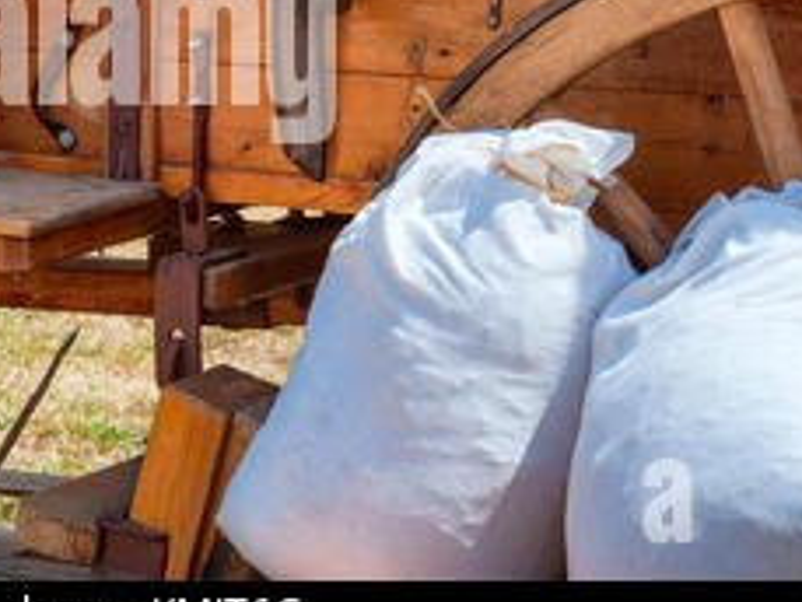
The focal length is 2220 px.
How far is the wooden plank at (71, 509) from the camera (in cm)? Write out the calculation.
Edges: (14, 530), (134, 492)
True span ≈ 18.7 cm
Span in the image = √((134 − 14)² + (530 − 492)²) = 126 px
Distance from the camera = focal length × true span ÷ span in the image = 2220 × 18.7 ÷ 126 = 329.5 cm
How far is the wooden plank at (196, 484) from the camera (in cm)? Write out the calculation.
Edges: (245, 372), (164, 579)
True span ≈ 31.9 cm
Span in the image = √((245 − 164)² + (579 − 372)²) = 222 px
Distance from the camera = focal length × true span ÷ span in the image = 2220 × 31.9 ÷ 222 = 319.0 cm
